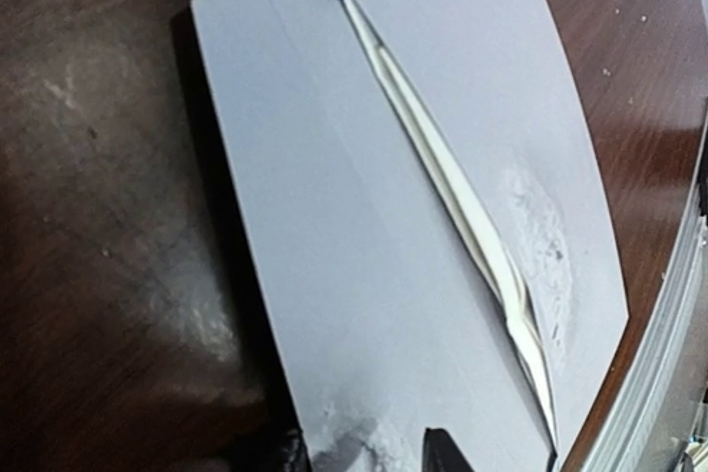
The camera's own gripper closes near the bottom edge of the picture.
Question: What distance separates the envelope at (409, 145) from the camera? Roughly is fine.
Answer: 11 centimeters

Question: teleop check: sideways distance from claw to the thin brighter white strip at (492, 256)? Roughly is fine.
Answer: right by 4 centimeters

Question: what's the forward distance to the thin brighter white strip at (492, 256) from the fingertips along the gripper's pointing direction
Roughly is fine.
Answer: 5 centimeters

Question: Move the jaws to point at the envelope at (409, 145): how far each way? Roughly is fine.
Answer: right by 1 centimeter, up by 5 centimeters

